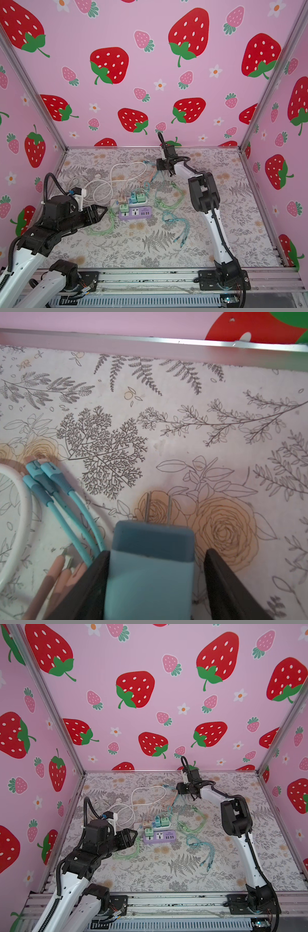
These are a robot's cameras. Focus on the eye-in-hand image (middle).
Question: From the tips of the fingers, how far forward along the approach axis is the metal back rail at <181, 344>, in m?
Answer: 0.126 metres

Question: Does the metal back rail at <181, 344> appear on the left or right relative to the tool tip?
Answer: right

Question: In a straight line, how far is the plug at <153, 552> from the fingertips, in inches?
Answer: 0.7 inches

